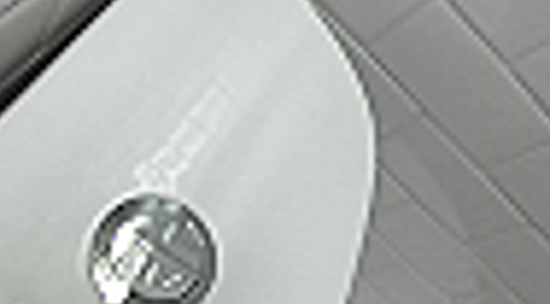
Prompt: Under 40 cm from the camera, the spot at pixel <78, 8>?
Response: Yes.

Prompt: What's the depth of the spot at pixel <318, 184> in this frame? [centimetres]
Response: 30.1

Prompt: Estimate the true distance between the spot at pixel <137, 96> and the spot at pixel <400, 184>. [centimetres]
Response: 31.7

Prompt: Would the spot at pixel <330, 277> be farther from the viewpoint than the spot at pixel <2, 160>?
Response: Yes.

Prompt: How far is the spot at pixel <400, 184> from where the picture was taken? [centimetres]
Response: 50.6

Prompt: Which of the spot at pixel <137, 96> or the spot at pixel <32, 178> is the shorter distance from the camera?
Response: spot at pixel <32, 178>

